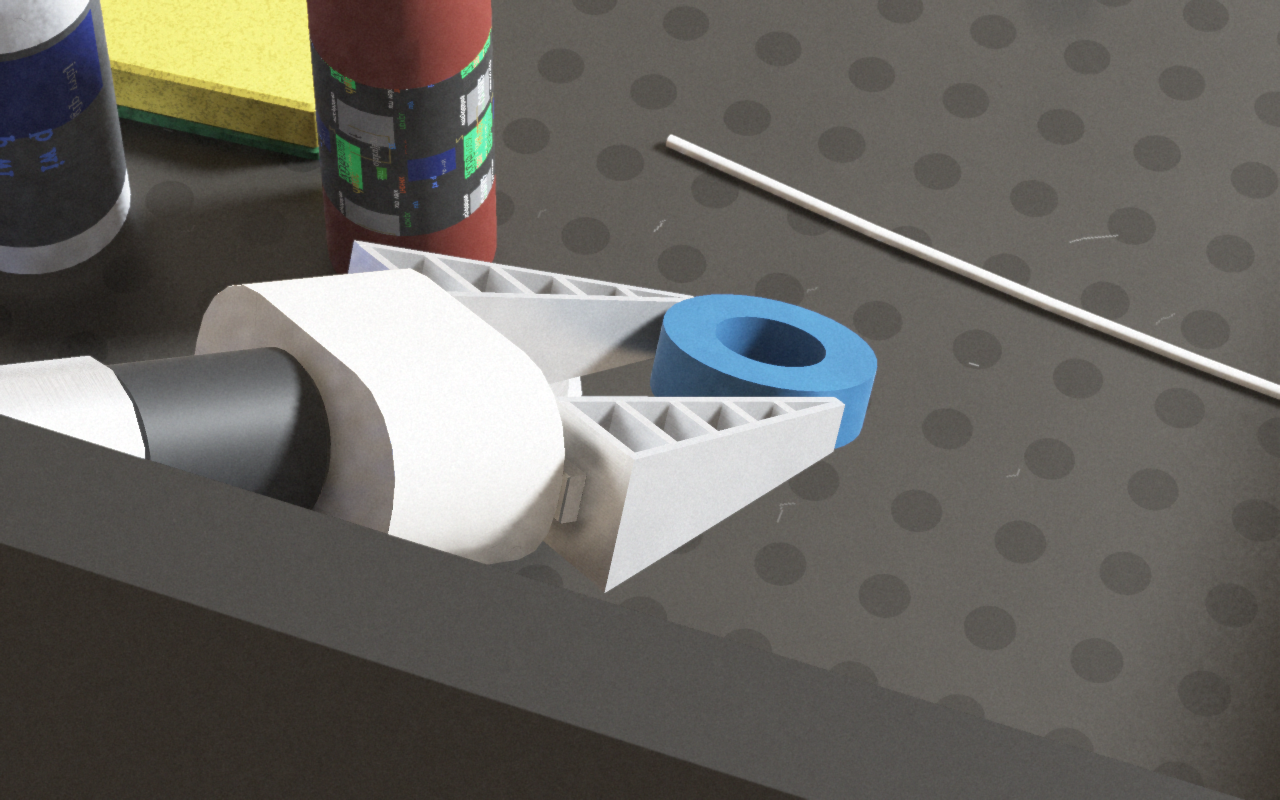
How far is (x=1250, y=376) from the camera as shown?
119.7cm

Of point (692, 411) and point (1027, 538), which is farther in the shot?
point (1027, 538)

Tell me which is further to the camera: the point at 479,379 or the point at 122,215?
the point at 122,215

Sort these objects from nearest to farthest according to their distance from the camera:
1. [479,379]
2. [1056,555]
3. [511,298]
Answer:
1. [479,379]
2. [511,298]
3. [1056,555]

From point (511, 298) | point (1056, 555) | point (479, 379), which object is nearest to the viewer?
point (479, 379)

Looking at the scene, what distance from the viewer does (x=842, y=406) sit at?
3.118ft

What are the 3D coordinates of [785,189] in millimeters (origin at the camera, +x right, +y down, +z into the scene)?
(52, -75, 1243)

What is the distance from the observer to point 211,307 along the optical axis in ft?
2.975

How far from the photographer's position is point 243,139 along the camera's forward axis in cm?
125.3

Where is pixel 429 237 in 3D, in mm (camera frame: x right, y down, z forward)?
(-72, -55, 1184)

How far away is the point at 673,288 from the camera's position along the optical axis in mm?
1221

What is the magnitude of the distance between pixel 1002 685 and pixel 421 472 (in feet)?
1.093

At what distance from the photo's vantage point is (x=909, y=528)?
116.3 cm

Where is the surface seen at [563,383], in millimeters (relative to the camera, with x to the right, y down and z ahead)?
(-25, -5, 1152)

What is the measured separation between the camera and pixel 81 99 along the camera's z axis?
3.822 ft

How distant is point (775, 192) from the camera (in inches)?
49.00

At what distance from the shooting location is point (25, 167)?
3.852ft

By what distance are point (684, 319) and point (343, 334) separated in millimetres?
134

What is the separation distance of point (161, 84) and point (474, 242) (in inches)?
5.24

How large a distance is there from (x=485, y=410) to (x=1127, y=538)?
36.1 cm

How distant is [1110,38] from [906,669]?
0.291m

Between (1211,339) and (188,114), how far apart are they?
1.222ft

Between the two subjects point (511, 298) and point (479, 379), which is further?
point (511, 298)
